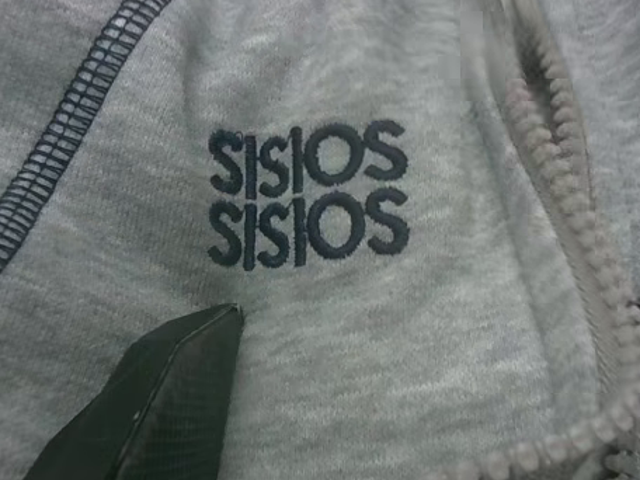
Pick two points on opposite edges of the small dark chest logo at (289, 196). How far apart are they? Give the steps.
Physical size ≈ 3.4 cm
Opposite edges: (215, 201), (401, 190)
Size in pixels = √((401 - 215)² + (201 - 190)²) = 186 px
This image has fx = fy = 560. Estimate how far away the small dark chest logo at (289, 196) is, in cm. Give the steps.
Distance from the camera = focal length × physical size / size in pixels = 560 × 3.4 / 186 = 10.2 cm
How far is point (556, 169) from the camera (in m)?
0.096
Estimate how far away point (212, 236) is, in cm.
10.1
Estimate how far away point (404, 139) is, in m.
0.105
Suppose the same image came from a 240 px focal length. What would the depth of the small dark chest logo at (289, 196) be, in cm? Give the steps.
Distance from the camera = focal length × physical size / size in pixels = 240 × 3.4 / 186 = 4.4 cm
